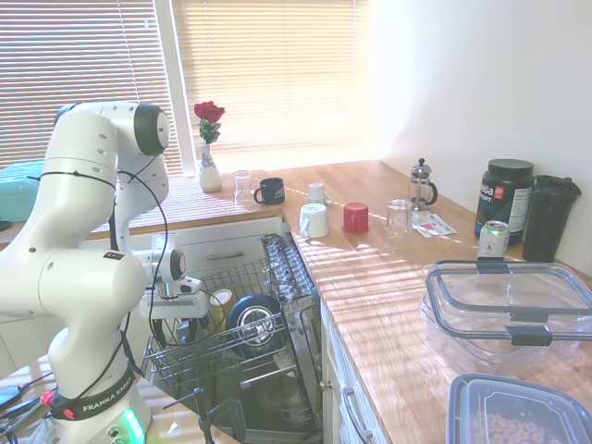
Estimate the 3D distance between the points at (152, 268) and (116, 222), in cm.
14.9
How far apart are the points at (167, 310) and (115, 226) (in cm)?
32.2
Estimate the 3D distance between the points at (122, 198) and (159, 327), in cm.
44.4
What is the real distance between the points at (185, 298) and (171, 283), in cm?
6.3
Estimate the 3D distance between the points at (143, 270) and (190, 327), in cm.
25.3
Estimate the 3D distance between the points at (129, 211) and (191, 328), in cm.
42.2
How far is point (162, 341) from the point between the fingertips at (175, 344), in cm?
4.0
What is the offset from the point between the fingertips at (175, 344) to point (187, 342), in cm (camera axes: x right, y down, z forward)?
4.2, -1.1, -1.7
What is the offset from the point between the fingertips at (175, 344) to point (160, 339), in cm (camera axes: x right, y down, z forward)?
-4.2, -2.0, -0.9
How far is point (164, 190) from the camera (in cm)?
86.8
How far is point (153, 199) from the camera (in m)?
0.860
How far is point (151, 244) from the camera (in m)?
1.036
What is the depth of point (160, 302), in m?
1.078
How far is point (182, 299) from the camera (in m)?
1.069
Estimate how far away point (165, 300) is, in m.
1.075
